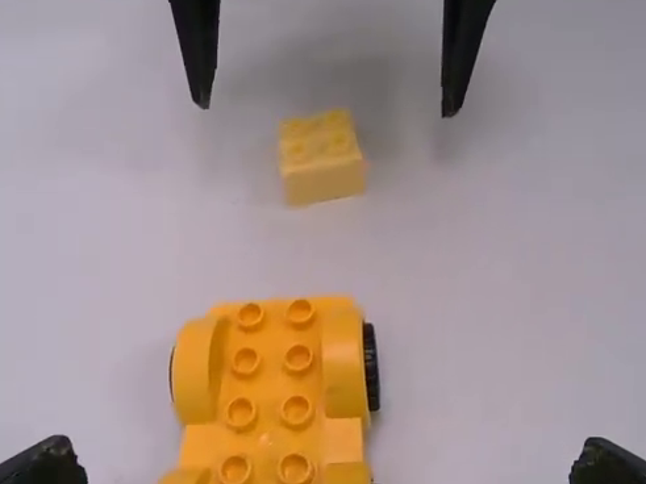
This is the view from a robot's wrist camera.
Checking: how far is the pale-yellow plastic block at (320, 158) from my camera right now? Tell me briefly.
The pale-yellow plastic block at (320, 158) has a depth from the camera of 20.4 cm.
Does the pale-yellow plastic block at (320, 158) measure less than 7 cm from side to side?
yes
